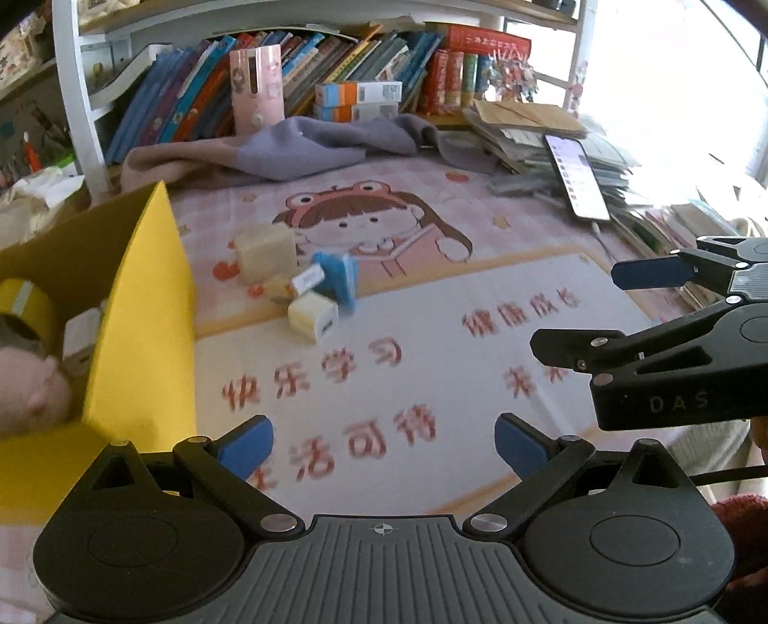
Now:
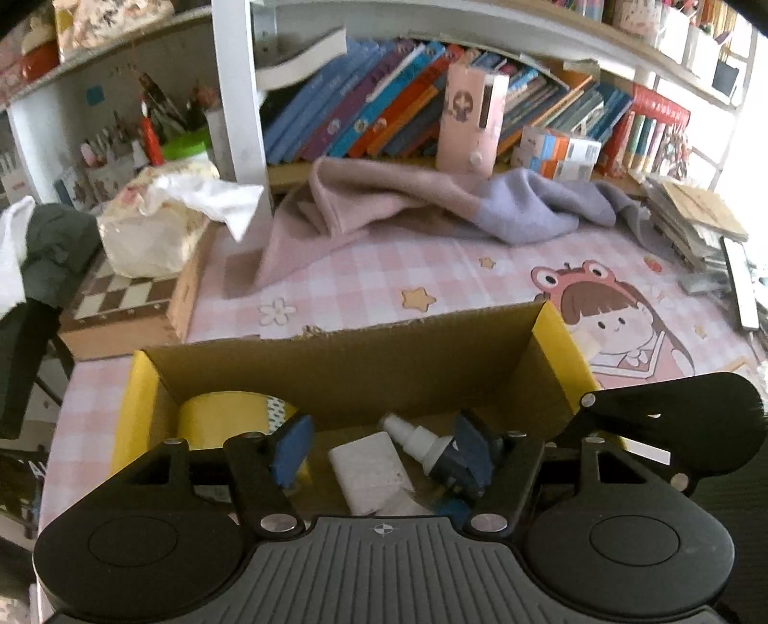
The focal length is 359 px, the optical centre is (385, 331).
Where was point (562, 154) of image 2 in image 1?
[352, 99]
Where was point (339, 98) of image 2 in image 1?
[159, 99]
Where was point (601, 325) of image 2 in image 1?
[343, 225]
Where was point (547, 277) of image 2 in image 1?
[304, 198]
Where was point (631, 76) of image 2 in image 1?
[475, 23]
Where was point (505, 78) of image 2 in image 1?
[273, 47]
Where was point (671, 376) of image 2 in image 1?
[427, 260]
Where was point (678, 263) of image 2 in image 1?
[499, 174]
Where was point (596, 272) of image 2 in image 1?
[367, 188]
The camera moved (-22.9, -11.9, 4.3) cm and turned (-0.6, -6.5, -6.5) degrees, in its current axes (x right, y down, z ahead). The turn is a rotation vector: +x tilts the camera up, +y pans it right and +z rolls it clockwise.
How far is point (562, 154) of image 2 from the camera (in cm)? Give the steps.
In image 1: (352, 99)
Lens distortion: too large to triangulate
Depth by eye ≈ 46.2 cm
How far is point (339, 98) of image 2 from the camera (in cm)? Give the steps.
In image 1: (159, 99)
Lens distortion: too large to triangulate
Depth by eye ≈ 41.9 cm
